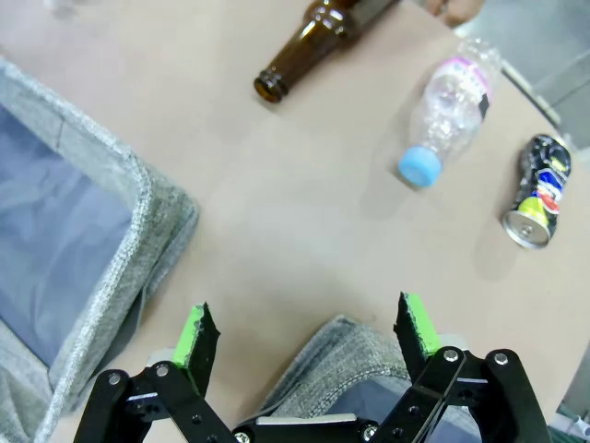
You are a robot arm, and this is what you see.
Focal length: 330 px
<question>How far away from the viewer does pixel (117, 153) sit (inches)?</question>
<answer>5.6in.</answer>
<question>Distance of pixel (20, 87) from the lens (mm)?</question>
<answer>142mm.</answer>
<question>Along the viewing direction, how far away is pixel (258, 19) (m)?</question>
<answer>0.270m.</answer>
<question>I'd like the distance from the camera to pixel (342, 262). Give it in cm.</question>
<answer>25.9cm.</answer>
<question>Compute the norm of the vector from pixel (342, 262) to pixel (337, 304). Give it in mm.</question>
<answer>32mm.</answer>
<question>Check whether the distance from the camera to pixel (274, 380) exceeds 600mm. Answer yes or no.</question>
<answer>No.</answer>
